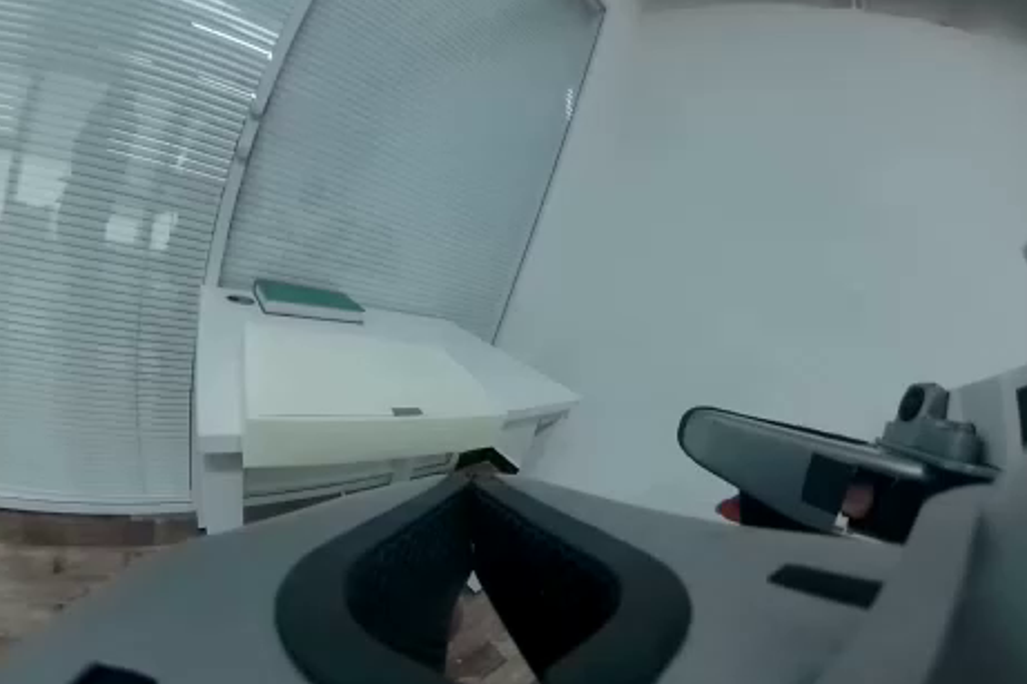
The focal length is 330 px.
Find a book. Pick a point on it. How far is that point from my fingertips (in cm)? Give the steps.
Where the fingertips would meet: at (497, 465), depth ≈ 11.0 cm
Book: at (308, 299), depth ≈ 78.4 cm
Forward = object depth - fingertip depth = 78.4 - 11.0 = 67.4 cm
Right of the fingertips ≈ -42.0 cm
Down from the fingertips ≈ -8.0 cm
Straight-line distance = √(forward² + right² + down²) = √(67.4² + (-42.0)² + (-8.0)²) = 79.8 cm
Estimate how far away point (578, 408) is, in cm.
121.3
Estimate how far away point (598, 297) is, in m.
1.212
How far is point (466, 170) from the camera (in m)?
1.118
